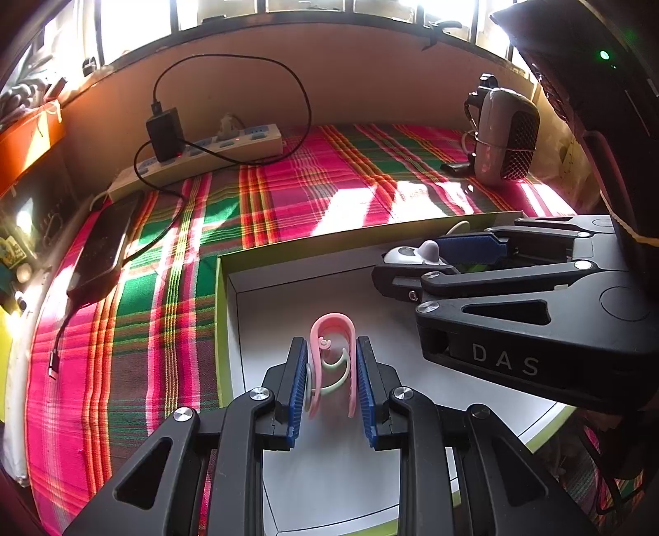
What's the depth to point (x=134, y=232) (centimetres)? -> 20 centimetres.
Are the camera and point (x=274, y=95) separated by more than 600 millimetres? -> No.
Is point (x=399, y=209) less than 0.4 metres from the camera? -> Yes.
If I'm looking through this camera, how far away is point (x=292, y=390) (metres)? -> 0.08 metres.
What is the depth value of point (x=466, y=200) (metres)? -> 0.24 metres.
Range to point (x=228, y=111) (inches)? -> 13 inches.
